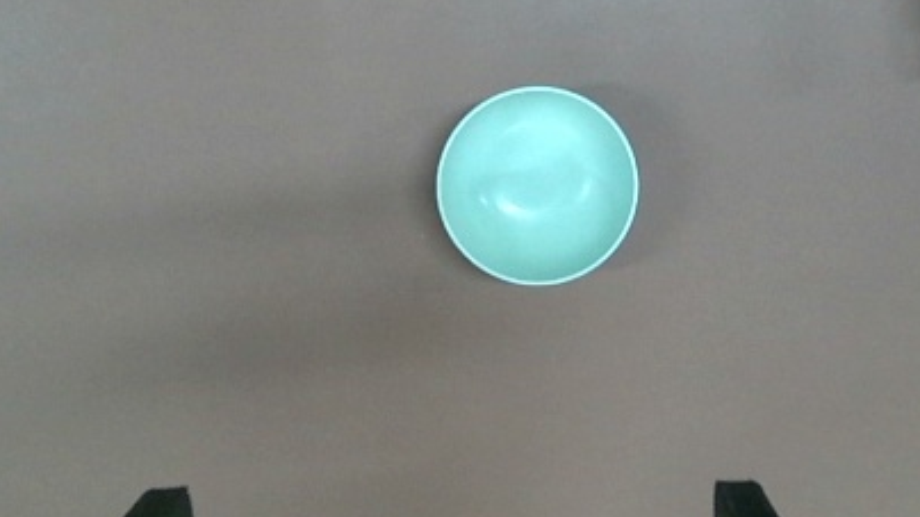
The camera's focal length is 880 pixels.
### Give your best guess for how wide the green bowl is.
138mm

